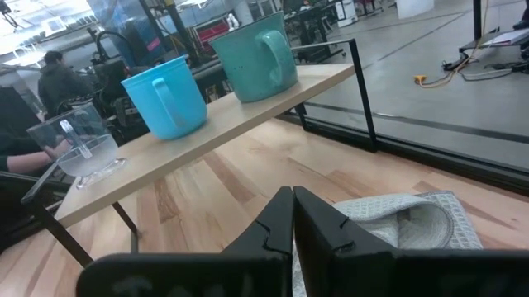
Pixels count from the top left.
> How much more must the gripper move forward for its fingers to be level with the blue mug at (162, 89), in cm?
The blue mug at (162, 89): 22cm.
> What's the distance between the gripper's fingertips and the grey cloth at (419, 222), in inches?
8in.
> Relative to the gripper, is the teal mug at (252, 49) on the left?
yep
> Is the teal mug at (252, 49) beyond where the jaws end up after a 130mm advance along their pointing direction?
yep
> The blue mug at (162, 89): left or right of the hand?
Left!
